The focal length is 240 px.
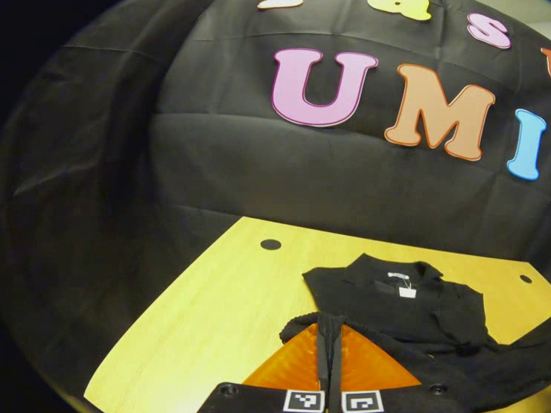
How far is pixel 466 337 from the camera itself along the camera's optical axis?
215 mm

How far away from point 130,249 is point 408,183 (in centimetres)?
93.2

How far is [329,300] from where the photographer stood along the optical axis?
35.2 centimetres

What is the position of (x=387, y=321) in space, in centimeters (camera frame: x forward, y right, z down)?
(29.0, 16.3, 20.2)

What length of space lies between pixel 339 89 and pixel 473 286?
2.348 feet

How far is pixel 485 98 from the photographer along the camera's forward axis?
1.421ft

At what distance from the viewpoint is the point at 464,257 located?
0.56 meters

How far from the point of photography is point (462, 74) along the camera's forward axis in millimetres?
444

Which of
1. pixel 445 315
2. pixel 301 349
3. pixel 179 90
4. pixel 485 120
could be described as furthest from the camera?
pixel 179 90

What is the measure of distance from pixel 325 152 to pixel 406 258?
405 millimetres

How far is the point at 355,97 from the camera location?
57.6 cm

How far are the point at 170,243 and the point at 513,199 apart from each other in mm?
1255

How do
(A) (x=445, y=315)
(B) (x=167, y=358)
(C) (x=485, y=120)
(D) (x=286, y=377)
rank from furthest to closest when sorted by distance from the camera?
(C) (x=485, y=120)
(A) (x=445, y=315)
(B) (x=167, y=358)
(D) (x=286, y=377)

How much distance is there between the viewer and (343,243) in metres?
0.60

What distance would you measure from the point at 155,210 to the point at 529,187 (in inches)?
52.89

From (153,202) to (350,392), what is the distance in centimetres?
90.0

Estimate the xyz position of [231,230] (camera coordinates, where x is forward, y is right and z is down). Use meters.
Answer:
(0.622, -0.120, 0.070)

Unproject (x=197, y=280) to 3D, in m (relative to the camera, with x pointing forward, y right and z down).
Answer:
(0.400, -0.150, 0.149)

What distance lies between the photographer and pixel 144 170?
75.3cm

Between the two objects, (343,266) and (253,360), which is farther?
(343,266)

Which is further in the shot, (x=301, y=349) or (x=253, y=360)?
(x=253, y=360)

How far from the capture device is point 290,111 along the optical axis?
2.074ft

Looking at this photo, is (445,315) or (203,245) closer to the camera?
(445,315)
